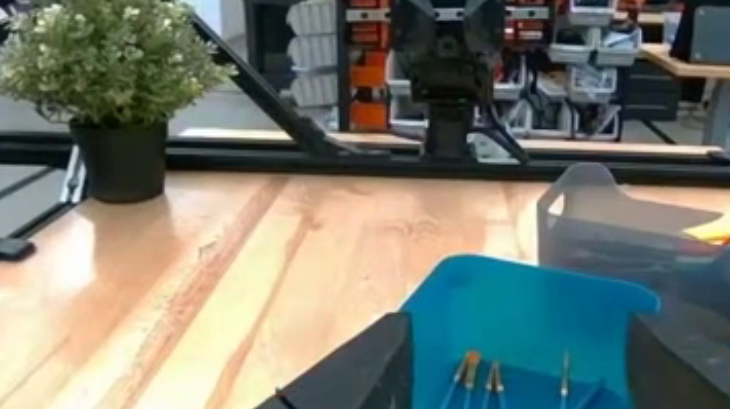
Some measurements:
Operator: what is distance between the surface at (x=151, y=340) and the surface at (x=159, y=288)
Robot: 0.073 meters
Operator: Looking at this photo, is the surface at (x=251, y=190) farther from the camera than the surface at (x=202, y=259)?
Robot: yes
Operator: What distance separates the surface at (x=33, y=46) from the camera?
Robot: 0.588 meters
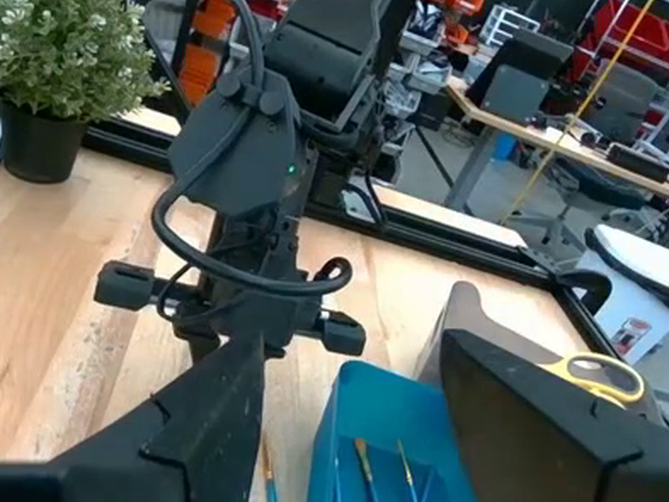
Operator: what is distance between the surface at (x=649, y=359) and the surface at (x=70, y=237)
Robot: 2.969 meters
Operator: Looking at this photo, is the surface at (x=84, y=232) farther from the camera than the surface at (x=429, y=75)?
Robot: no
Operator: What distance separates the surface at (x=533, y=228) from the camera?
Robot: 3.553 meters
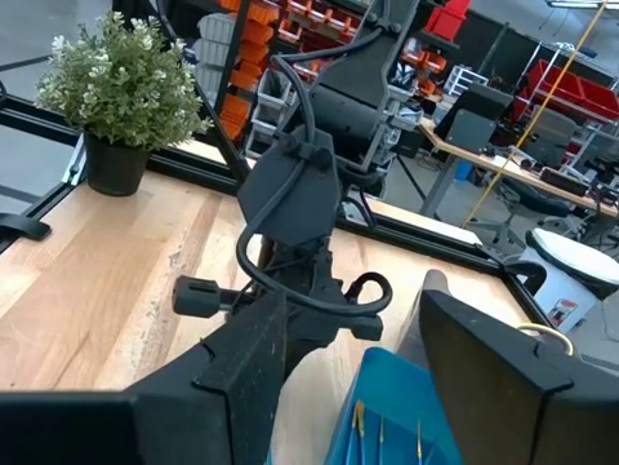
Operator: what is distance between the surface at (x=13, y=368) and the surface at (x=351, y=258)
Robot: 0.447 meters
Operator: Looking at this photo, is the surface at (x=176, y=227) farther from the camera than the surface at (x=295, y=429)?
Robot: yes
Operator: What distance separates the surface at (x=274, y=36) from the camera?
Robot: 2.345 meters
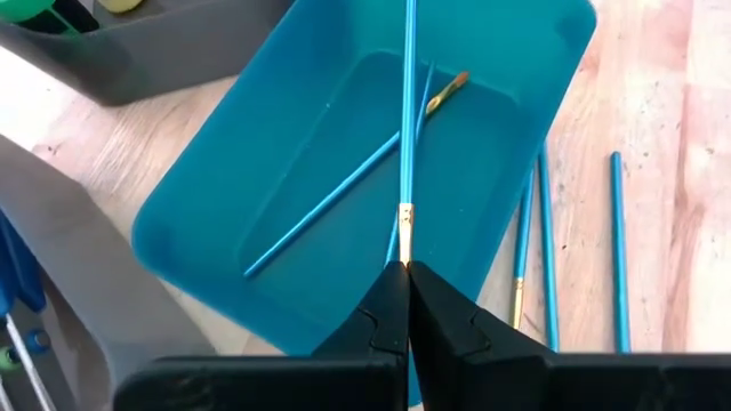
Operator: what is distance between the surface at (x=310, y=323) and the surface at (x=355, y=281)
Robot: 0.031 meters
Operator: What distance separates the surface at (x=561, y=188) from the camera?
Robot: 0.198 meters
